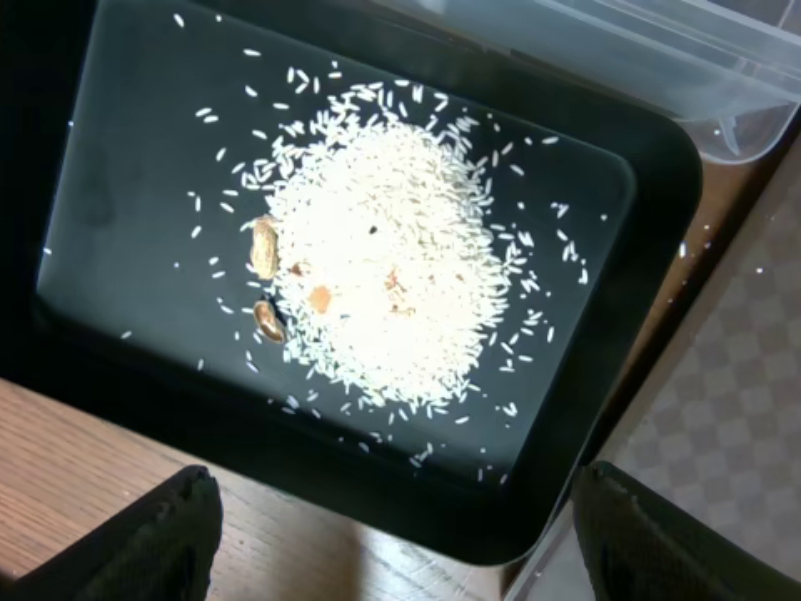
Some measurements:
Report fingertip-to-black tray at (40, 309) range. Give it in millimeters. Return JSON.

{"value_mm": 247}

